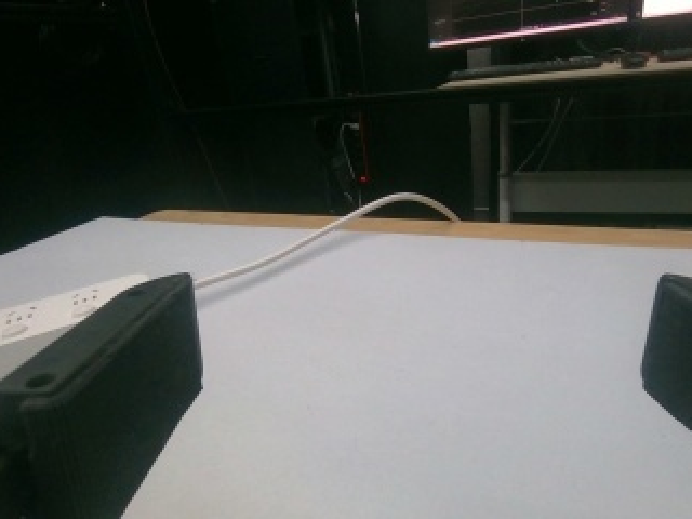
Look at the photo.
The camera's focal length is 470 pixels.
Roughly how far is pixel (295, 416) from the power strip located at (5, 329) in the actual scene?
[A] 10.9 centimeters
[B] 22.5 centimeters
[B] 22.5 centimeters

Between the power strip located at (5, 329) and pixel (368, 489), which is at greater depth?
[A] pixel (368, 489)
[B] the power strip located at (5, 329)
[B] the power strip located at (5, 329)

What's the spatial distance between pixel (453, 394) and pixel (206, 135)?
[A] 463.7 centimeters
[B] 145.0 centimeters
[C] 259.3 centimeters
[B] 145.0 centimeters

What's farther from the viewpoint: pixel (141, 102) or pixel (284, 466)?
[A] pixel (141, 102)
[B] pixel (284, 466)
[A] pixel (141, 102)

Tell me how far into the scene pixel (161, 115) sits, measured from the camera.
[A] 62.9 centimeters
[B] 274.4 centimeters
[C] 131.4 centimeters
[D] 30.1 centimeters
[C] 131.4 centimeters

